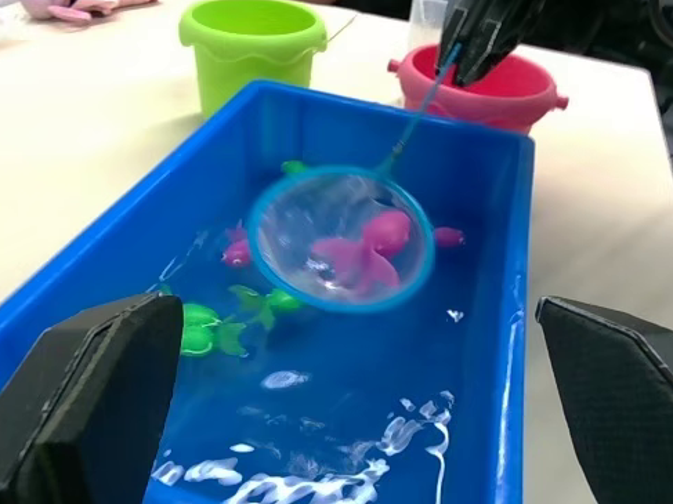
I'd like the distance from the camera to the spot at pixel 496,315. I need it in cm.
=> approx. 22.3 centimeters
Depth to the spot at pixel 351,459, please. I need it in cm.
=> approx. 22.6 centimeters
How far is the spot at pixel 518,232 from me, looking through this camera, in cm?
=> approx. 25.2 centimeters
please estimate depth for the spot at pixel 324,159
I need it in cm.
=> approx. 39.2 centimeters
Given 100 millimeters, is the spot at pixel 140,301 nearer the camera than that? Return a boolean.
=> true
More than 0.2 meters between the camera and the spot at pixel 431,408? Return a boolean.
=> true
